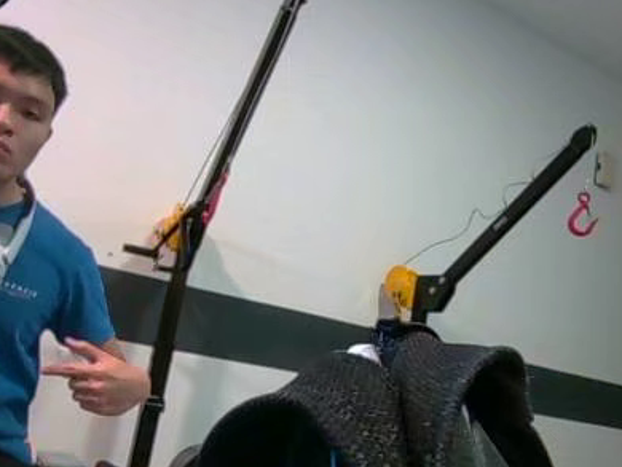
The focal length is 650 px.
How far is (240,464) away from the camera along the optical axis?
3.45 inches

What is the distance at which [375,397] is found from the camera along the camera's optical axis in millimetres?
82

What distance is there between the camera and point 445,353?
91mm

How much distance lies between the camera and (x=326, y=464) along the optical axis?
0.07 m

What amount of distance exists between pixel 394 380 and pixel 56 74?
1076mm

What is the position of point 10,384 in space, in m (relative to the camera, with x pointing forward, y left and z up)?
(1.123, 0.527, -0.267)

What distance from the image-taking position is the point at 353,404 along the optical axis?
0.08 m

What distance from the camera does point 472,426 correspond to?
8.0 cm

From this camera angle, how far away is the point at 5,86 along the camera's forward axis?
995 millimetres

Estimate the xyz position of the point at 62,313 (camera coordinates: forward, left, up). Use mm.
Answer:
(1196, 459, -150)

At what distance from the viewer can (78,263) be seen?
1.21 metres

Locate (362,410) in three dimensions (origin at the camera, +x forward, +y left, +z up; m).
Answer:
(0.078, -0.006, -0.022)

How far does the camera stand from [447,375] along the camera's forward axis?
8.5 cm
